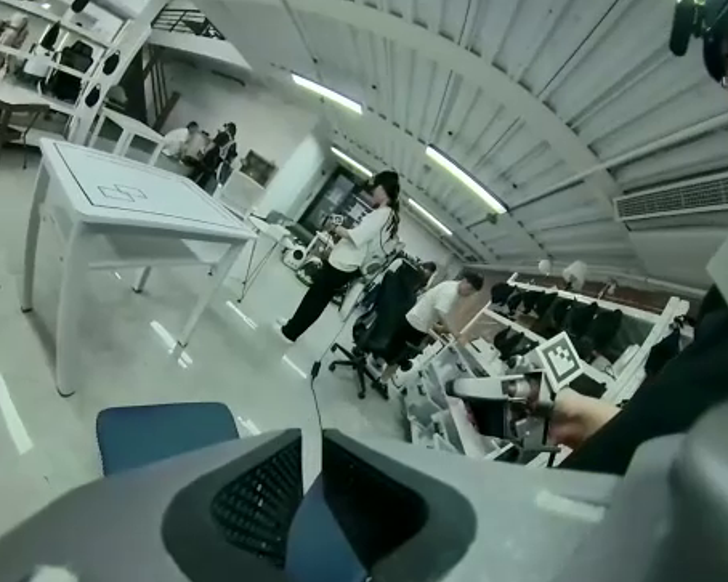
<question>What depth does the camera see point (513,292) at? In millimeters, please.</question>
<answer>2410 mm</answer>
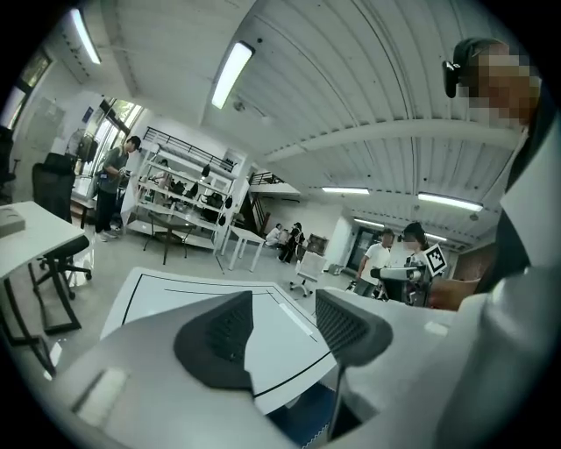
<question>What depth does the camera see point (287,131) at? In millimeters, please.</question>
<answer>2155 mm</answer>
